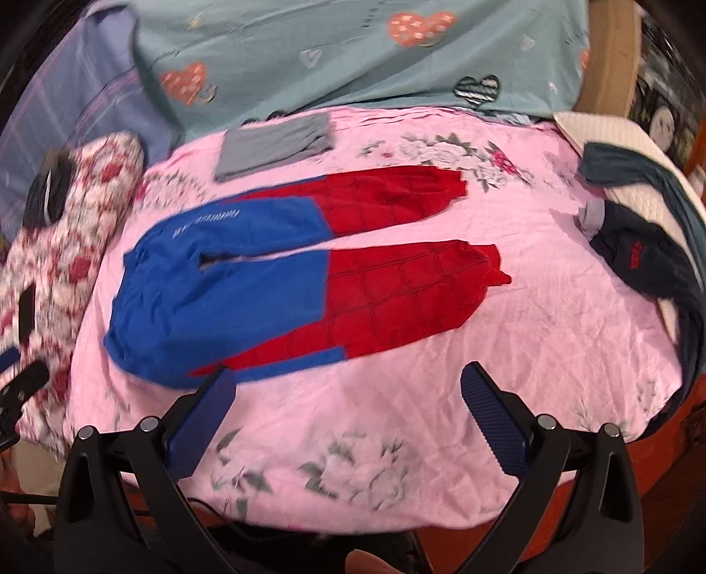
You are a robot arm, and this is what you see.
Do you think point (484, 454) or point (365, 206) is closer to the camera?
point (484, 454)
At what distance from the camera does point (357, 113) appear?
roughly 0.545m
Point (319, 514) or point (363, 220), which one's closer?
point (319, 514)
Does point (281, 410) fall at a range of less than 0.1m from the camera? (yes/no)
no
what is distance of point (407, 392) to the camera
roughly 0.252m
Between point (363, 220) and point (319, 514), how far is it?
roughly 0.366m
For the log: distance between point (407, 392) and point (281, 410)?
roughly 0.130m
